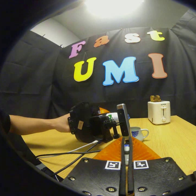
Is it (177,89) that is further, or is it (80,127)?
(177,89)

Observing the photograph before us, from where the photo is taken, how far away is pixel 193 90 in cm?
37.6

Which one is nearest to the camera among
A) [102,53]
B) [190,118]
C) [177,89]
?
[190,118]

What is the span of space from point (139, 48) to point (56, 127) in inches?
40.45

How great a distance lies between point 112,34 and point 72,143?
1431mm

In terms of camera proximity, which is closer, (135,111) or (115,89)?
(135,111)

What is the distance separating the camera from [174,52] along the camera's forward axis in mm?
517

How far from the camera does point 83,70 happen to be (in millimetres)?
963

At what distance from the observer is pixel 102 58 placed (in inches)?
35.69

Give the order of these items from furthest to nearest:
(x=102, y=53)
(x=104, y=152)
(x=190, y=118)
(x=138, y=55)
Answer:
(x=102, y=53) > (x=138, y=55) > (x=190, y=118) > (x=104, y=152)

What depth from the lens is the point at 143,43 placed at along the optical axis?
0.713 meters

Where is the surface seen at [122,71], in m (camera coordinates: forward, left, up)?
(0.774, -0.226, 0.292)

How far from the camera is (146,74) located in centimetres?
67.3

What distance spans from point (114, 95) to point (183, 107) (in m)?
0.656

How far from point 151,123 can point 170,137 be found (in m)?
0.275

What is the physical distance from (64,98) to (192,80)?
1.376m

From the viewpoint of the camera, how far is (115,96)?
80.3cm

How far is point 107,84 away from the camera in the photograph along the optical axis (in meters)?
0.834

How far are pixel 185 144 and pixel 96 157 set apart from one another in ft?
0.960

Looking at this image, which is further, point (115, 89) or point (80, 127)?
point (115, 89)

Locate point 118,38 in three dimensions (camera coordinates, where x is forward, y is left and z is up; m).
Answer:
(0.888, -0.189, 0.911)

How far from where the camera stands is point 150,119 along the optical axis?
516 mm

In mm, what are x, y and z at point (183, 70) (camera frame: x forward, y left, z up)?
(458, -741, 313)
